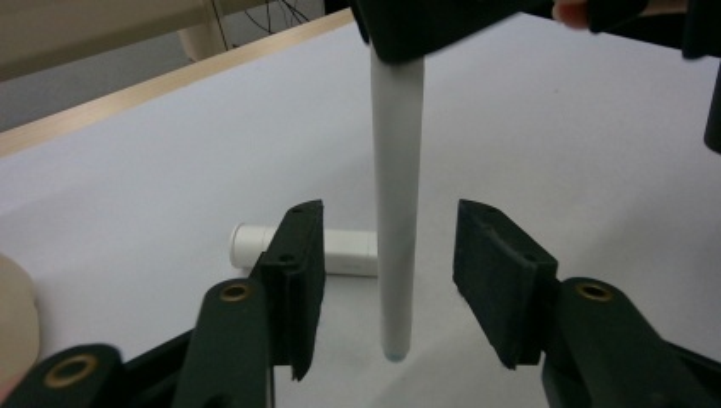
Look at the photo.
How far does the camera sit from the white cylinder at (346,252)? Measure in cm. The white cylinder at (346,252) sits about 20.1 centimeters away.
